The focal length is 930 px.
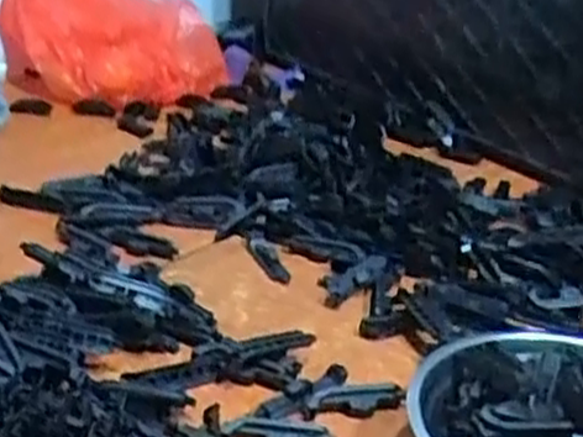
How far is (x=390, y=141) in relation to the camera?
1138 millimetres

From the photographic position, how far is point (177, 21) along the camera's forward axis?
1.350m

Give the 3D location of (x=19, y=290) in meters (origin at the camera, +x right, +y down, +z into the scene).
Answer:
(-0.208, 0.055, 0.704)

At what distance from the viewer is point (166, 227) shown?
2.867ft

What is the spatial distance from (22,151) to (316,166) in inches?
13.25

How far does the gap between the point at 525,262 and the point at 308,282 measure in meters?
0.194

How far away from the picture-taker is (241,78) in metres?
1.338

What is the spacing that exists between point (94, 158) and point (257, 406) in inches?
19.08

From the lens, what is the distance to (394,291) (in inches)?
30.90

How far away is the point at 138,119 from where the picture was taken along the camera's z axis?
114.2 cm

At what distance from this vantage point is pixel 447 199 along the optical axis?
3.105ft

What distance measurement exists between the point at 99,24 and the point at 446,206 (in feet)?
2.072

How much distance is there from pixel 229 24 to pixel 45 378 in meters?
1.098

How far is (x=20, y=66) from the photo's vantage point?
127.9 centimetres

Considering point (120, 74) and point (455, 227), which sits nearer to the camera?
point (455, 227)

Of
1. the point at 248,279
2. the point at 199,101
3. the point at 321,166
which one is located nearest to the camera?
the point at 248,279

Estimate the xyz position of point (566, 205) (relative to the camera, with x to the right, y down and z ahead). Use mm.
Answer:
(294, -14, 995)

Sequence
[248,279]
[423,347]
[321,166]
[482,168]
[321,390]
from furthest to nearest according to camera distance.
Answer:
[482,168]
[321,166]
[248,279]
[423,347]
[321,390]

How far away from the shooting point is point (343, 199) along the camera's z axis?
900 mm

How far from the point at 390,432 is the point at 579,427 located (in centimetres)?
13.4

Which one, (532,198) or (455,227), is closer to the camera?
(455,227)

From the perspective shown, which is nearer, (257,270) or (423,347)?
(423,347)

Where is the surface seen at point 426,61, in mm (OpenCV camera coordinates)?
(168, -196, 1157)
